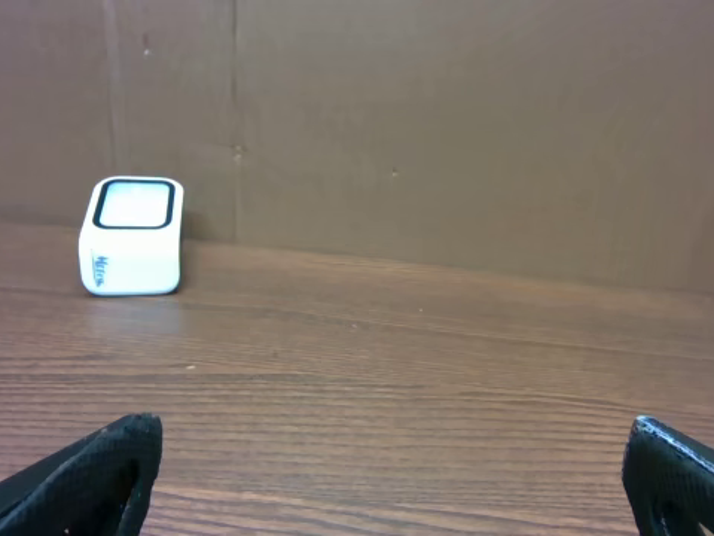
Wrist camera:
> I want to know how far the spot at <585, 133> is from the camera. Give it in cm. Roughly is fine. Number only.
58
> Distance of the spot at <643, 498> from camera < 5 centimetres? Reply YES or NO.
NO
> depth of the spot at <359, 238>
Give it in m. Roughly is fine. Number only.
0.65
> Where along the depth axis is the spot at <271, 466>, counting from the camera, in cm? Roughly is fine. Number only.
32
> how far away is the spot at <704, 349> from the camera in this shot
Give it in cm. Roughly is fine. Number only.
51
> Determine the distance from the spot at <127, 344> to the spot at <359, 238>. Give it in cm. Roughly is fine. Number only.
32
